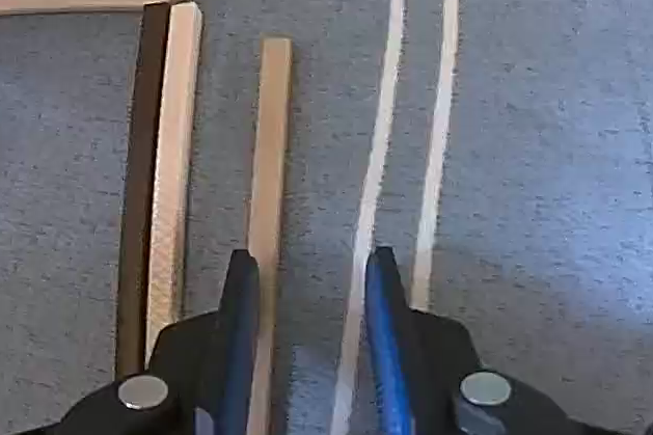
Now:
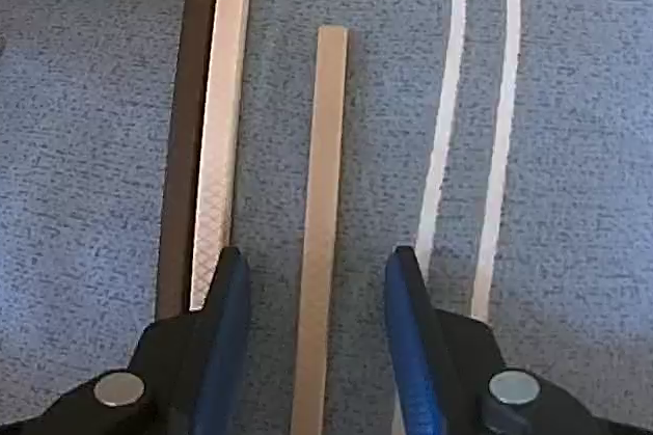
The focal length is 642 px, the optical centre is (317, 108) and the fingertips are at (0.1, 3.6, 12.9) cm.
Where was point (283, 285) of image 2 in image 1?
[257, 284]
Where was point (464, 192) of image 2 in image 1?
[402, 188]
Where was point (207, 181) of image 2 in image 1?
[161, 187]
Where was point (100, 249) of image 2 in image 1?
[72, 253]
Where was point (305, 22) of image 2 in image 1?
[254, 35]
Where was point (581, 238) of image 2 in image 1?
[519, 228]
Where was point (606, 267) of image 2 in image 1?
[544, 256]
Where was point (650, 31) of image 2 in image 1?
[589, 23]
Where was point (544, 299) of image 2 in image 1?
[482, 287]
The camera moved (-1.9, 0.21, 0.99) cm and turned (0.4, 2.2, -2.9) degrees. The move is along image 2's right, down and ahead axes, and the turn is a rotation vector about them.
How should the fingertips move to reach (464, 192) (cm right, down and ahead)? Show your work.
In image 1: (402, 188)
Lens distortion: small
With the camera's turn undone = (402, 188) rotated by (-0.4, -2.2, 2.9) degrees = (373, 196)
Disparity in x = 373 - 464 = -91 px
Pixels from centre = 373 - 317 = 56 px
Depth = (focal length * move right - pixels from centre * move ahead) / disparity = (642 * (-1.9) - 56 * 0.99) / (-91) = (-1219.8 - 55.44) / (-91) = -1275.24 / (-91) = 14.0 cm
Right of the camera = (x - centre x) * depth / focal length = (464 - 317) * 14.0 / 642 = 3.2 cm
Down from the camera = (y - centre y) * depth / focal length = (192 - 108) * 14.0 / 642 = 1.8 cm
From the fingertips = (right, down, depth) - fingertips = (3.2, 1.8, 14.0) - (0.1, 3.6, 12.9) = (3.1, -1.8, 1.1) cm
If I closed now, would that point be between the fingertips? no
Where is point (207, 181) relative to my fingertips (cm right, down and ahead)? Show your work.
In image 1: (161, 187)
Lens distortion: small
With the camera's turn undone = (161, 187) rotated by (-0.4, -2.2, 2.9) degrees = (131, 184)
Disparity in x = 131 - 207 = -76 px
Pixels from centre = 131 - 317 = -186 px
Depth = (focal length * move right - pixels from centre * move ahead) / disparity = (642 * (-1.9) - (-186) * 0.99) / (-76) = (-1219.8 - (-184.14)) / (-76) = -1035.66 / (-76) = 13.6 cm
Right of the camera = (x - centre x) * depth / focal length = (207 - 317) * 13.6 / 642 = -2.3 cm
Down from the camera = (y - centre y) * depth / focal length = (181 - 108) * 13.6 / 642 = 1.5 cm
From the fingertips = (right, down, depth) - fingertips = (-2.3, 1.5, 13.6) - (0.1, 3.6, 12.9) = (-2.4, -2.1, 0.7) cm
If I closed now, would that point be between the fingertips? maybe
